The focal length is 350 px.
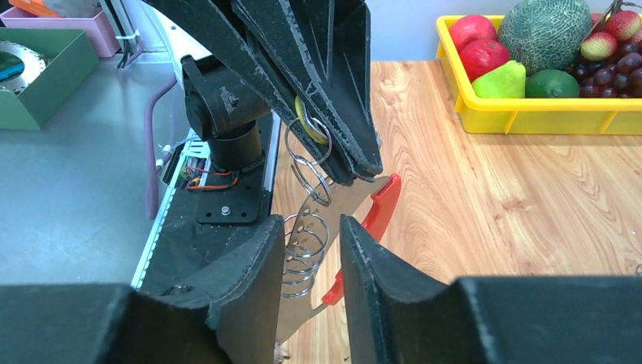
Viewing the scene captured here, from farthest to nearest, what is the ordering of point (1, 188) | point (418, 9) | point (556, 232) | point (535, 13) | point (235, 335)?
point (418, 9) → point (535, 13) → point (1, 188) → point (556, 232) → point (235, 335)

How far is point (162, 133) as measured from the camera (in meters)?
0.50

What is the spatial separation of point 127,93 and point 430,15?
53.3 cm

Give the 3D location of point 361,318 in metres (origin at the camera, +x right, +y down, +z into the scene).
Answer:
(0.011, 0.038, 0.098)

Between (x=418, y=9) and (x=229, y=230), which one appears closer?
(x=229, y=230)

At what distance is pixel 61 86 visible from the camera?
1.754 feet

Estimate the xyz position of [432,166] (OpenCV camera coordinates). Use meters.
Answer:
(0.143, -0.020, 0.450)

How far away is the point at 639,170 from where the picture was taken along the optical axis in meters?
0.44

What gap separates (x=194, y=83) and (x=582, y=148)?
48.9 centimetres

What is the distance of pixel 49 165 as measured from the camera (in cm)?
45.5

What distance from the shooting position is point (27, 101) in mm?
473

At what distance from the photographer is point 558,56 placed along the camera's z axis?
0.50 metres

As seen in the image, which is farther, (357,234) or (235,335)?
(357,234)

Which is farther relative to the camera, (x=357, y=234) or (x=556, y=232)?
(x=556, y=232)

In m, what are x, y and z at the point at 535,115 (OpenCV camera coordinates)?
(0.276, -0.086, 0.452)

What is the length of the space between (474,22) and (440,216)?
346mm

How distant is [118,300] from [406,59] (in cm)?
71.2

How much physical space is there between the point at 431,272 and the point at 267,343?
0.28 meters

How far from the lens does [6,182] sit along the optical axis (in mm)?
437

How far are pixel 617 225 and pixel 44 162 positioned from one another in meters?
0.71

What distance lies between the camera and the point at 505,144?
47.3 cm

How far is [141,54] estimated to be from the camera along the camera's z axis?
2.123 ft

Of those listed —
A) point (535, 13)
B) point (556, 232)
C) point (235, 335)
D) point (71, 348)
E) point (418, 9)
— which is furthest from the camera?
point (418, 9)
